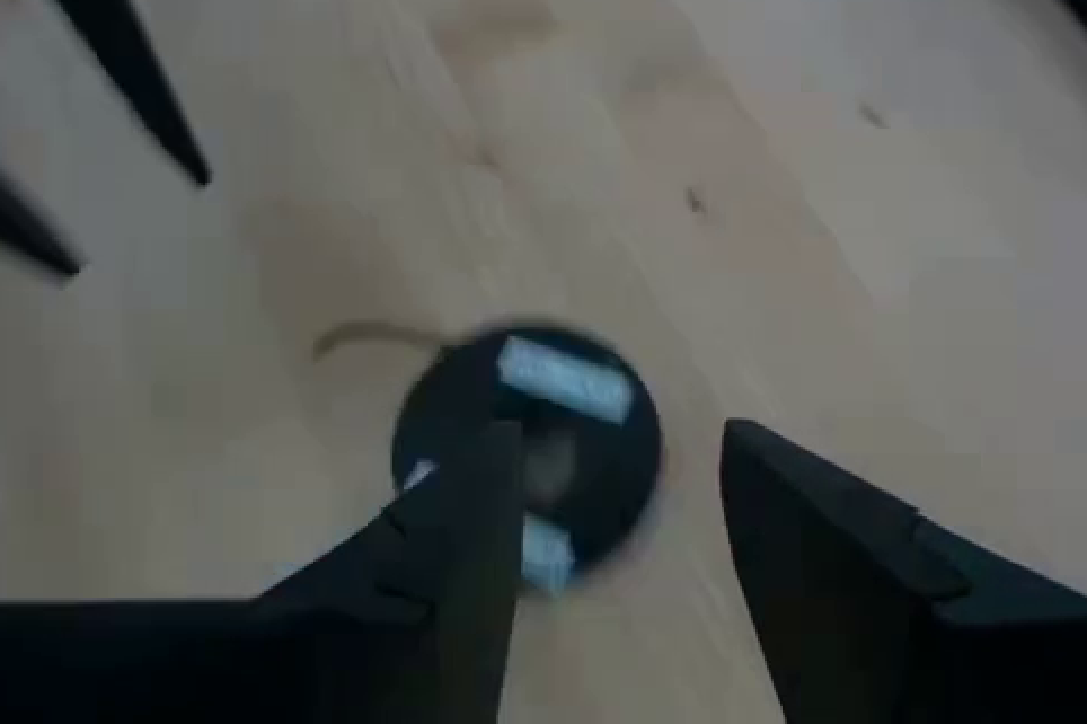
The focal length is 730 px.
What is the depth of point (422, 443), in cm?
18.4
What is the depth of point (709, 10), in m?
0.267
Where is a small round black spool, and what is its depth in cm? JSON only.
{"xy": [589, 454], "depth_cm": 18.1}
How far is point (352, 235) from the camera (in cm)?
23.8
